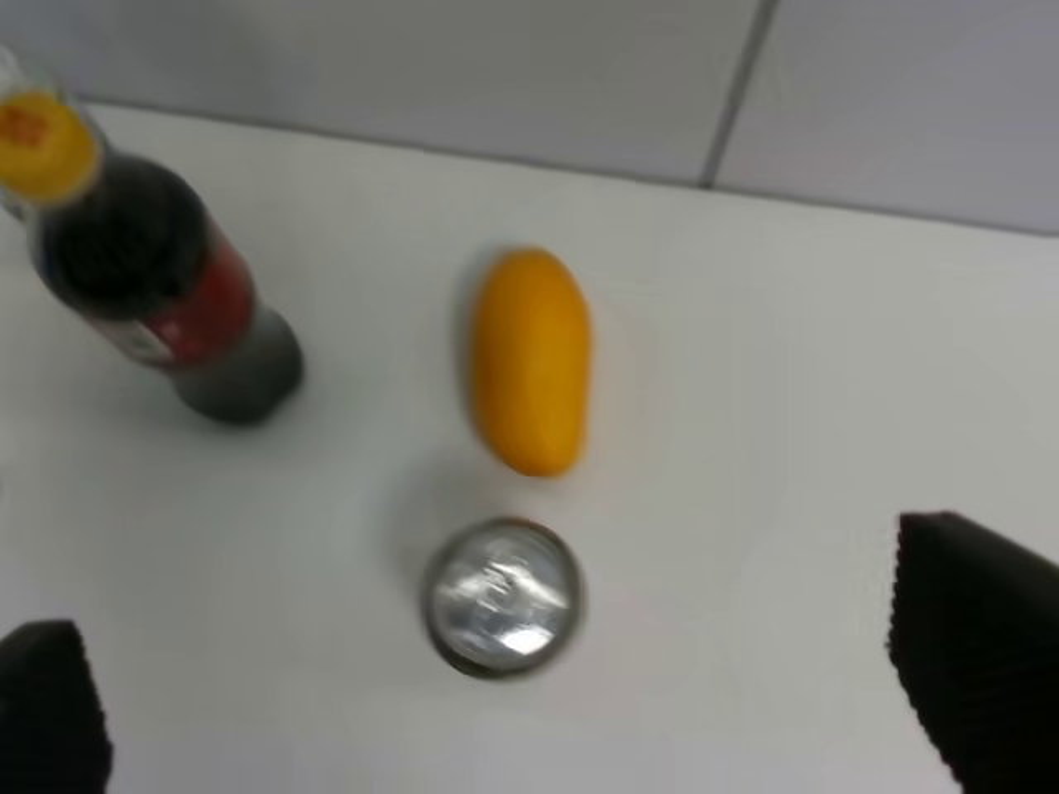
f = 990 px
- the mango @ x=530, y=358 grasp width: 6 cm.
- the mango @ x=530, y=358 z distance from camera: 48 cm.
